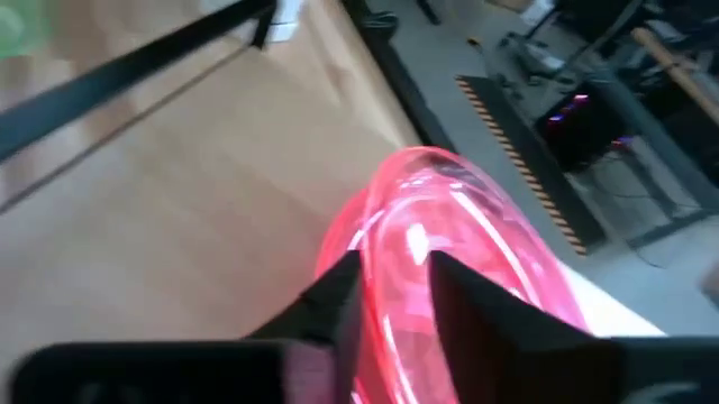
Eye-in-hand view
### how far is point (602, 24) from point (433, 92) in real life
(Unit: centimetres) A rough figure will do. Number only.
211

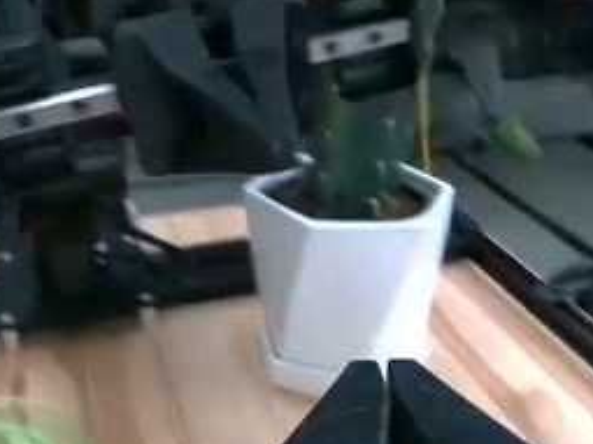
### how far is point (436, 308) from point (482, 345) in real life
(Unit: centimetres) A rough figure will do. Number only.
6

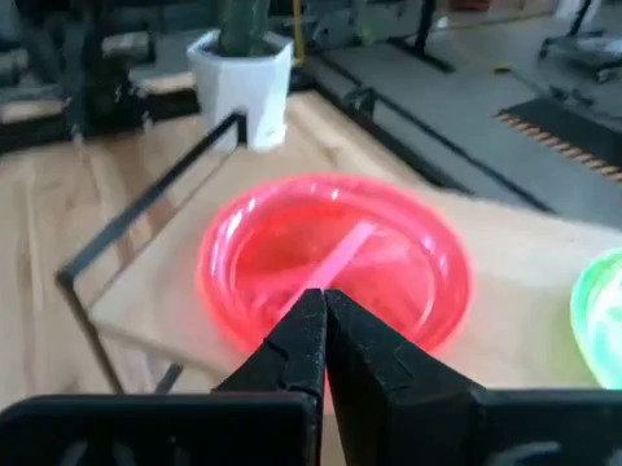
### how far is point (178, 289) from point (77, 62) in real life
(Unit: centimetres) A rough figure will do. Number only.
31

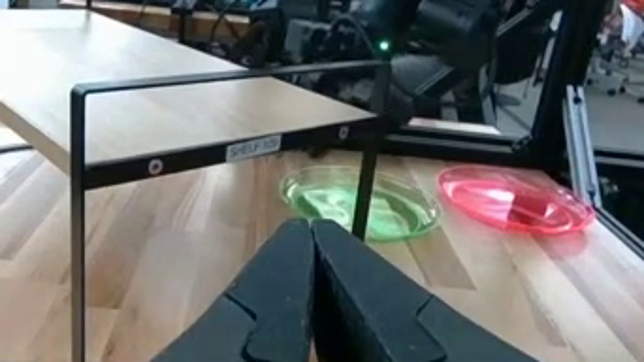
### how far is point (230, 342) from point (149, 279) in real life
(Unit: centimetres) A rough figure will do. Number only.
41

